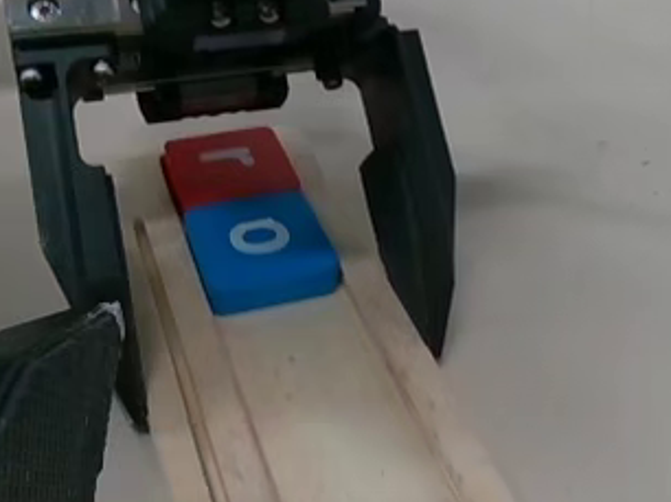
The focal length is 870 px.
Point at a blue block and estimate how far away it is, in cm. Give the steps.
Location: (264, 253)
Edge pixels: (199, 264), (328, 237)
Span in pixels = √((328 - 199)² + (264 - 237)²) = 132 px
Actual span ≈ 3.1 cm
Depth = focal length · actual span / span in pixels = 870 · 3.1 / 132 = 20.4 cm
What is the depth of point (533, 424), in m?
0.179
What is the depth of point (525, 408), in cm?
18.2
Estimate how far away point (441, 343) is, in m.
0.193
